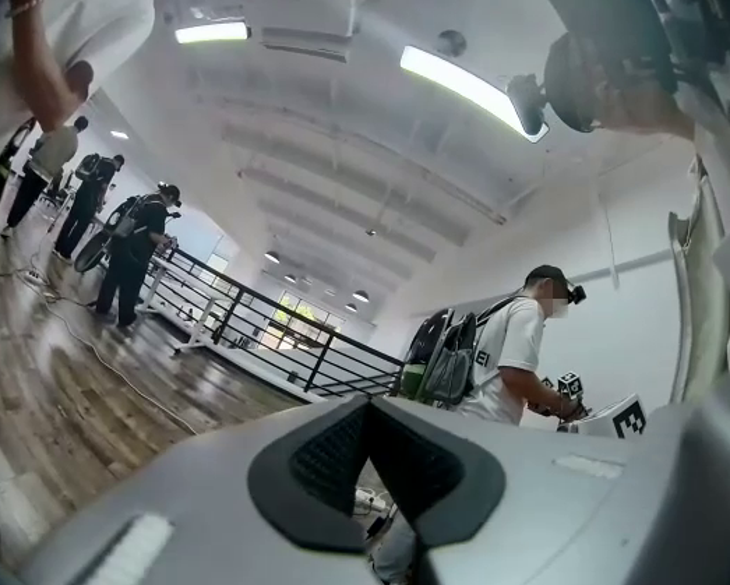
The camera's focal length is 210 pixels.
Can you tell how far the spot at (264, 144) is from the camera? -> Approx. 3.26 m
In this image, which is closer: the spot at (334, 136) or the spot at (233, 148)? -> The spot at (334, 136)
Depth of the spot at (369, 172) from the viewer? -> Approx. 3.34 m
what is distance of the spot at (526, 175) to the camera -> Approx. 2.13 m
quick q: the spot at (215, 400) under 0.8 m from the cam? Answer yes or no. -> No
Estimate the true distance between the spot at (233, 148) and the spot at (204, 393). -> Approx. 4.48 m
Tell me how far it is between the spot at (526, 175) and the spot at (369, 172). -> Approx. 2.41 m
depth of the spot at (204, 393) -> Approx. 1.49 m
